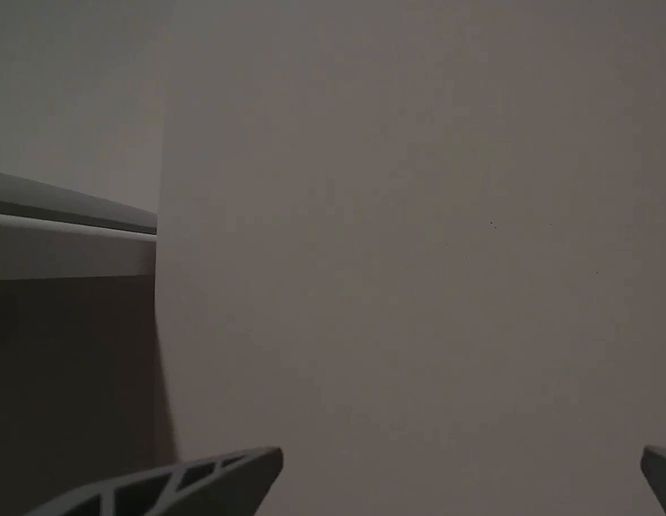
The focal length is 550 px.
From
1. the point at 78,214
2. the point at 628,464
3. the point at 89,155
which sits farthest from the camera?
the point at 89,155

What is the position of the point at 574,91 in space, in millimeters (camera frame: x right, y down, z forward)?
(110, -80, 242)

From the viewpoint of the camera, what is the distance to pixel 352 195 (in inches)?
9.77

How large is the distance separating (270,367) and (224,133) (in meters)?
0.104

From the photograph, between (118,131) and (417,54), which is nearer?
(417,54)

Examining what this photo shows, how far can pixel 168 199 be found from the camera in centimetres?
25.4

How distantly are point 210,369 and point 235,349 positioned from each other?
0.014 meters

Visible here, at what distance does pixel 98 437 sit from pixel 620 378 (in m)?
0.244

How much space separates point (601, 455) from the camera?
0.772 feet

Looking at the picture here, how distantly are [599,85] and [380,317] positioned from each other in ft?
0.493

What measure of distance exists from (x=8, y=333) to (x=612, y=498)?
0.970 feet

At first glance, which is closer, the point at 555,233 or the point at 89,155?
the point at 555,233

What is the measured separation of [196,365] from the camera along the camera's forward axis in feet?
0.824

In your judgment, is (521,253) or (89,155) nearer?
(521,253)

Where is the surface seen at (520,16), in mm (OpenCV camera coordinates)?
(83, -114, 245)

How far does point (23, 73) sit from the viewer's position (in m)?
0.334

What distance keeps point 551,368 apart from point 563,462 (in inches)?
1.83

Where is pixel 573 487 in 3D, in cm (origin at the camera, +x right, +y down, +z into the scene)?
(11.1, 11.0, 23.6)

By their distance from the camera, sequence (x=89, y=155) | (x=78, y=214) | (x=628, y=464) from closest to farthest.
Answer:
1. (x=78, y=214)
2. (x=628, y=464)
3. (x=89, y=155)

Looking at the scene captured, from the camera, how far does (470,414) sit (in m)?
0.241

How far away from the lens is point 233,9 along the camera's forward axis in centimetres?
25.5

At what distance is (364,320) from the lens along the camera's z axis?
0.246m

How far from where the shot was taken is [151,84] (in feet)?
1.061
